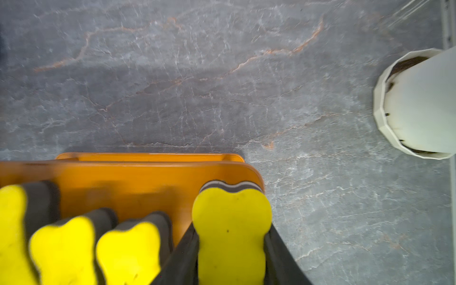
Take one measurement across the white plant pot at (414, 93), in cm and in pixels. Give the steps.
True size ≈ 16.2 cm
Edges: (414, 51), (414, 155)
Size in pixels = 155 - 51 = 104 px
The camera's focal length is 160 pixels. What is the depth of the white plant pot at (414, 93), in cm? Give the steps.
Distance from the camera = focal length × true size / size in pixels = 160 × 16.2 / 104 = 24.9 cm
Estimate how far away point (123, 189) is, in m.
0.12
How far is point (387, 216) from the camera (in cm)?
26.4
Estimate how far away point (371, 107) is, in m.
0.27
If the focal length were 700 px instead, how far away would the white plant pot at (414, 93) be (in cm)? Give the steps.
Distance from the camera = focal length × true size / size in pixels = 700 × 16.2 / 104 = 109.0 cm
